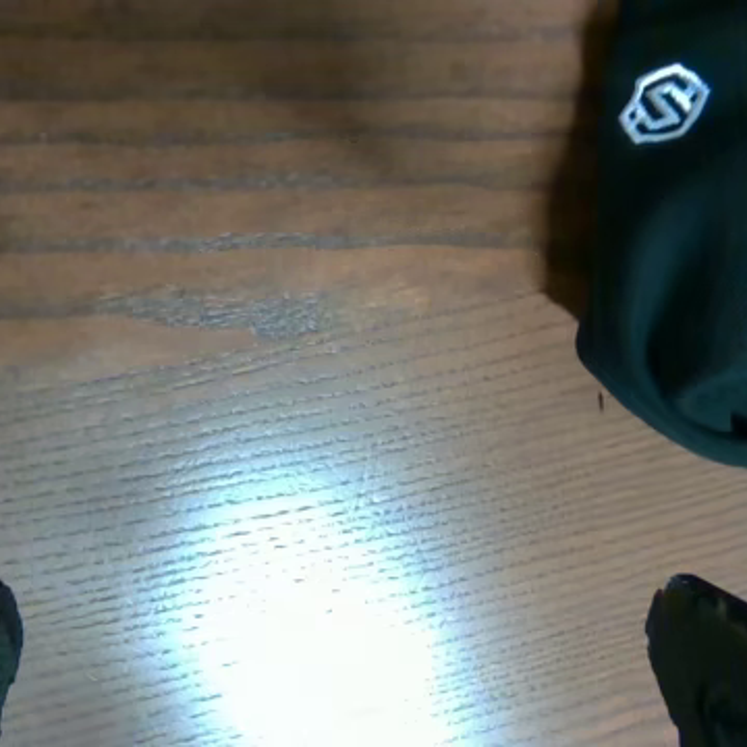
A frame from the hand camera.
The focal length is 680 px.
Hey, can you tell me if the white logo at x=671, y=96 is narrower than 3 cm?
A. Yes B. No
A
left or right: which way should the white logo at x=671, y=96 move to be centred horizontally in the shot?
A. right B. left
B
